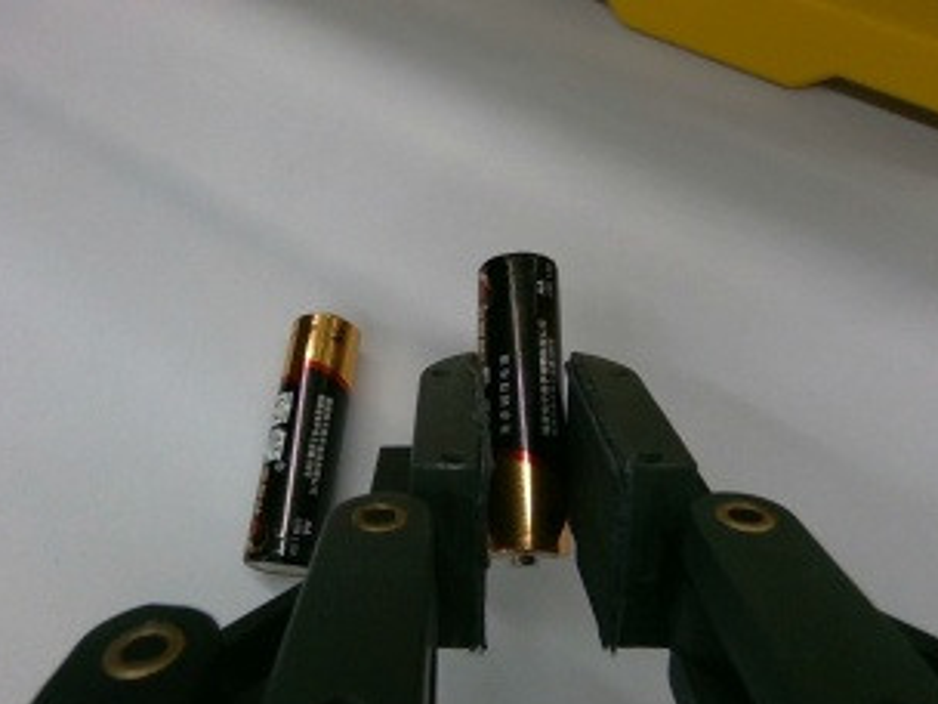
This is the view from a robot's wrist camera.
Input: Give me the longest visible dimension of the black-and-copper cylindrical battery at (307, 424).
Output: 5.0 cm.
